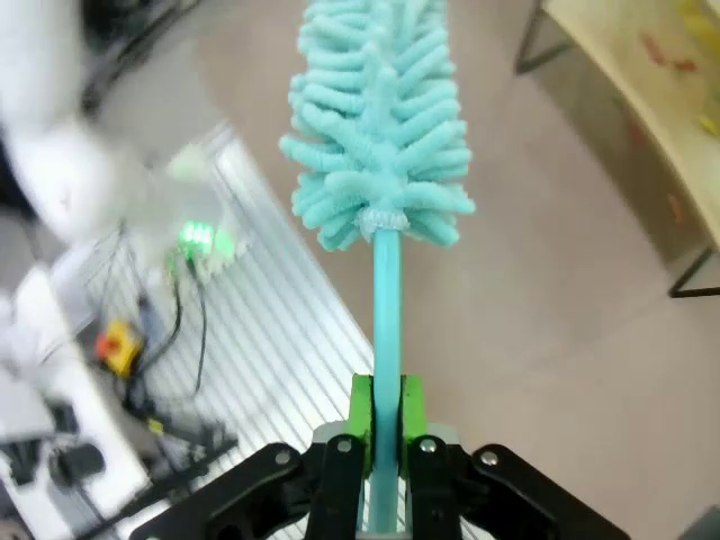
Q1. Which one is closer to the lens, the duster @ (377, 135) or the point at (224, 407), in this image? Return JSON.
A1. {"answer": "duster @ (377, 135)"}

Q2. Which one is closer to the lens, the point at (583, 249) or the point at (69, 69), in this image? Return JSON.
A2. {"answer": "point at (69, 69)"}

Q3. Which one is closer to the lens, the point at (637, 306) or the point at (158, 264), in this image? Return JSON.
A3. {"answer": "point at (637, 306)"}

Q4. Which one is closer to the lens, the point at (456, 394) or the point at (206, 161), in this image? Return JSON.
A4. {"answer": "point at (456, 394)"}

